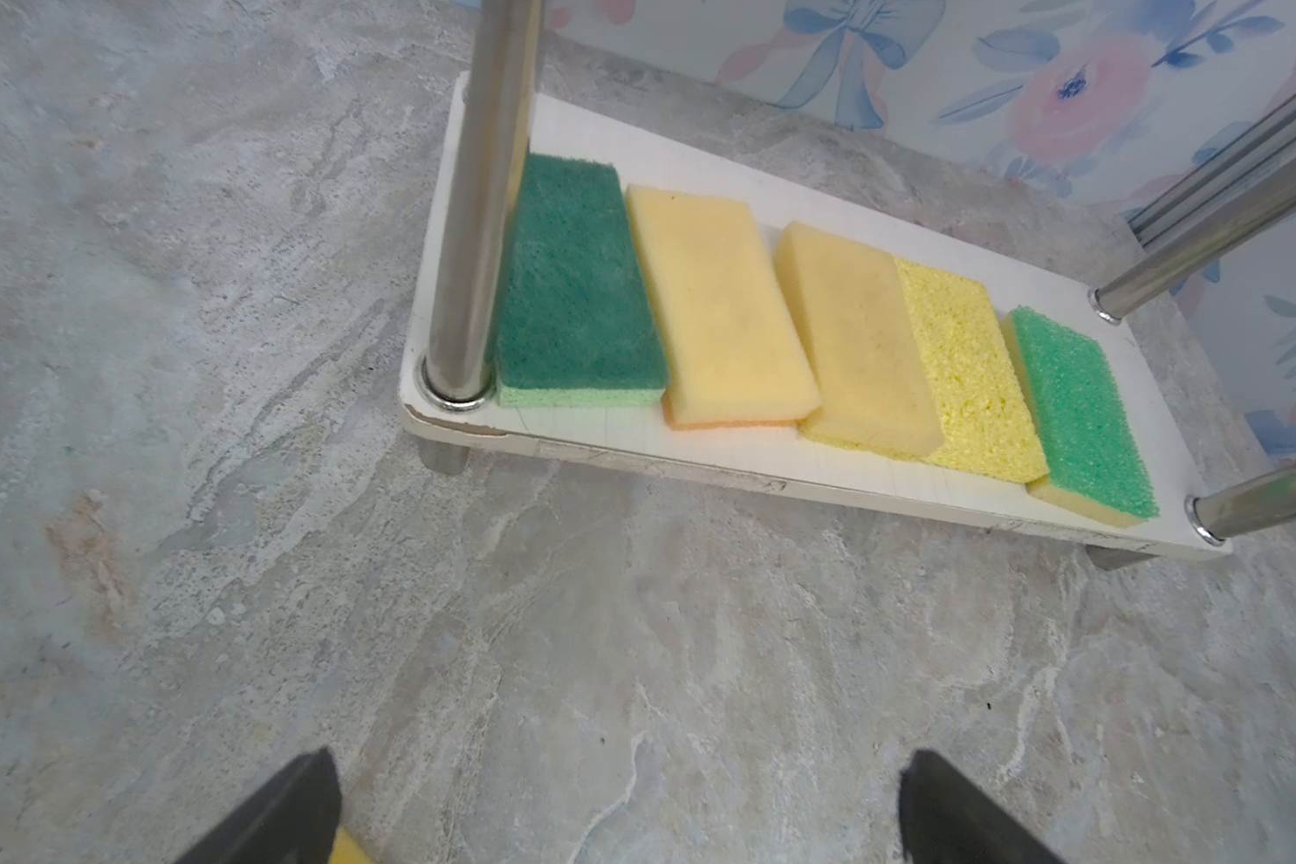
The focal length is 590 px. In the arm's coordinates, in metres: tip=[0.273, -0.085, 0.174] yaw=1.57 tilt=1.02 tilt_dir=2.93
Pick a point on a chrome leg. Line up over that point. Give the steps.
Chrome leg: at (497, 138)
Going straight down, the gripper lands at: (475, 800)
Error right in the image: about -0.032 m (measured parallel to the ground, though from here the point appears right of the landing spot)
Error up in the image: about 0.118 m
Image right, in the arm's axes = (cos(yaw), sin(yaw)) = (cos(1.57), sin(1.57)) = (0.001, 1.000)
Image up, in the arm's axes = (-sin(yaw), cos(yaw)) = (-1.000, 0.001)
Move = error right * image right + error up * image up = -0.032 * (0.001, 1.000) + 0.118 * (-1.000, 0.001) = (-0.118, -0.032) m
New position = tip + move = (0.273, -0.085) + (-0.118, -0.032) = (0.155, -0.117) m
Distance to move = sqrt((-0.118)^2 + (-0.032)^2) = 0.122 m
Lined up before the move (within 0.02 m)? 0.122 >= 0.02, so no
